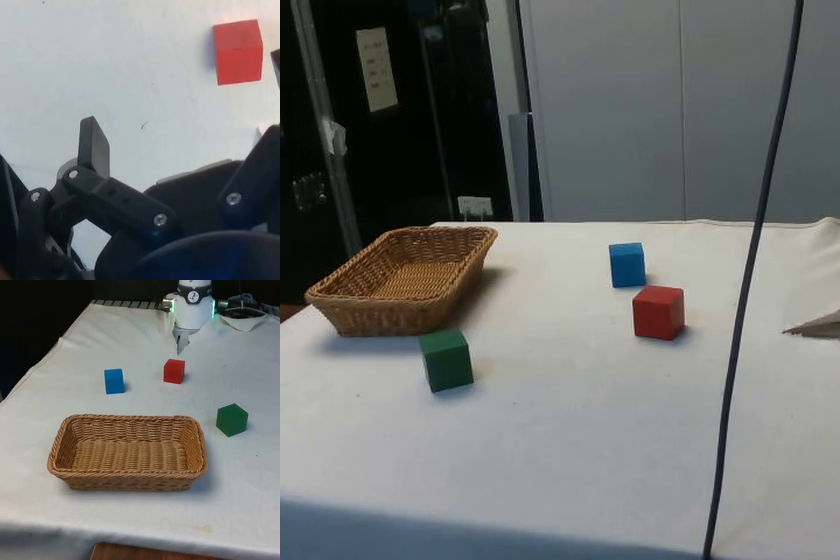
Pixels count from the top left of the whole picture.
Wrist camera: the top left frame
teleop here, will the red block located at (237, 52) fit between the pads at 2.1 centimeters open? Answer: no
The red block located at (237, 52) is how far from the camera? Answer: approximately 55.8 centimeters
